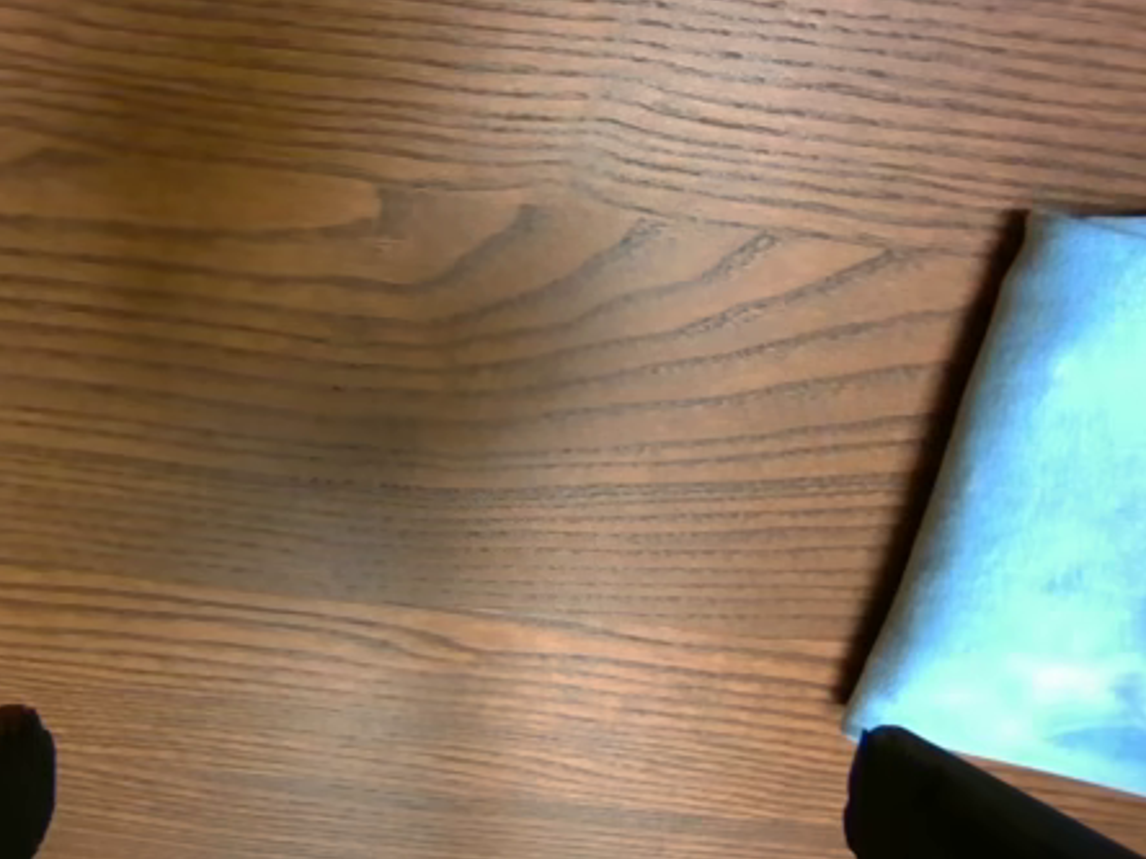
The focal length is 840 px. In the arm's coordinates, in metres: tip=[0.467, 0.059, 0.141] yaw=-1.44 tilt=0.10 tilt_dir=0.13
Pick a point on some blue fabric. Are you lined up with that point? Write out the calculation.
Blue fabric: pixel (1077, 661)
Where the gripper would land: (455, 397)
Error right in the image ~ 0.189 m
Error up in the image ~ -0.077 m
Image right, in the arm's axes = (cos(yaw), sin(yaw)) = (cos(-1.44), sin(-1.44)) = (0.130, -0.991)
Image up, in the arm's axes = (-sin(yaw), cos(yaw)) = (0.991, 0.130)
Move = error right * image right + error up * image up = 0.189 * (0.130, -0.991) + (-0.077) * (0.991, 0.130) = (-0.052, -0.197) m
Target = tip + move = (0.467, 0.059) + (-0.052, -0.197) = (0.415, -0.138) m
Distance to move = sqrt((-0.052)**2 + (-0.197)**2) = 0.204 m
Lined up (within 0.02 m)? 0.204 >= 0.02, so no
